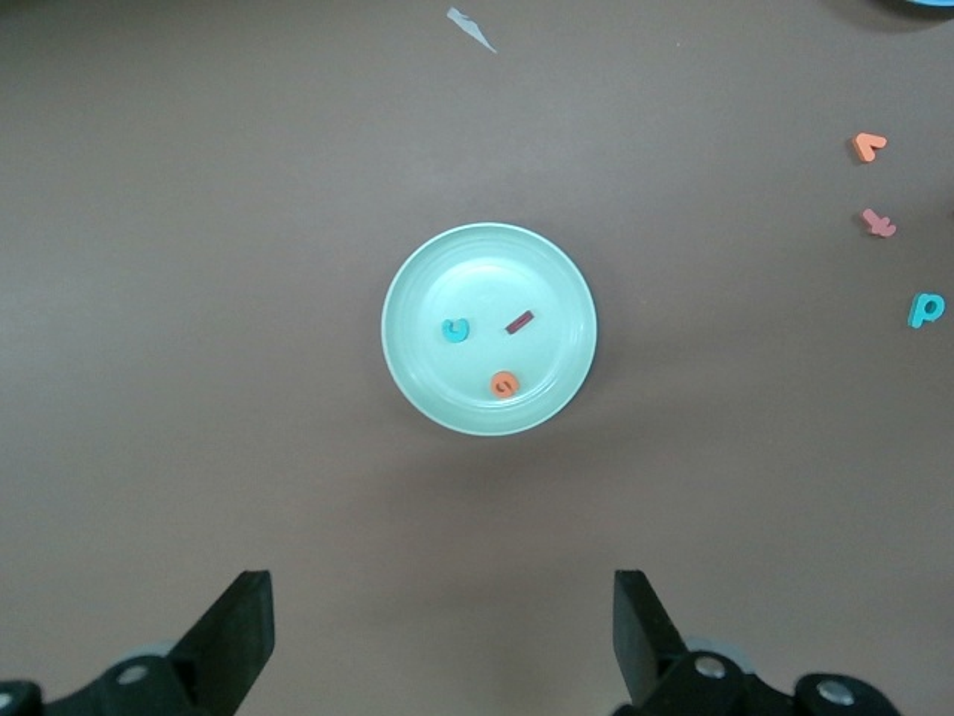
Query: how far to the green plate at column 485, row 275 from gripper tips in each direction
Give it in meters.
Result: Move 0.013 m right, 0.112 m up and 0.388 m forward.
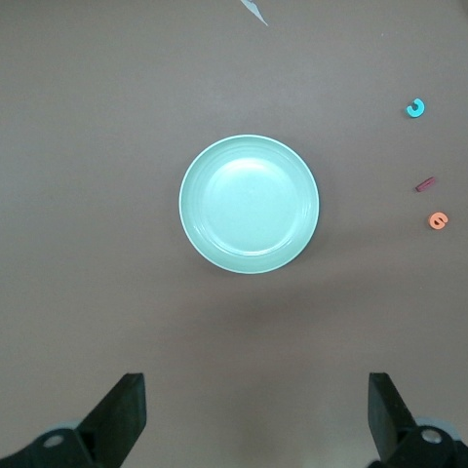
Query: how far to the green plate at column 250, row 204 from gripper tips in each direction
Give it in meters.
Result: Move 0.037 m left, 0.077 m up and 0.397 m forward.
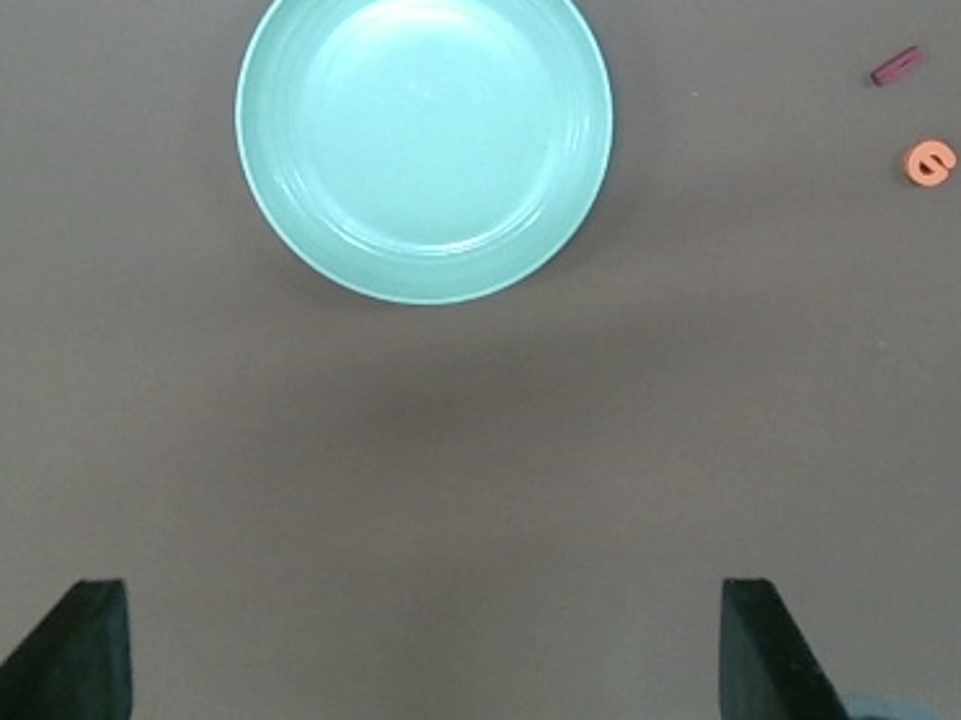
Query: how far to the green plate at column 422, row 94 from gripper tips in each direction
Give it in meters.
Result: Move 0.028 m left, 0.098 m up and 0.388 m forward.
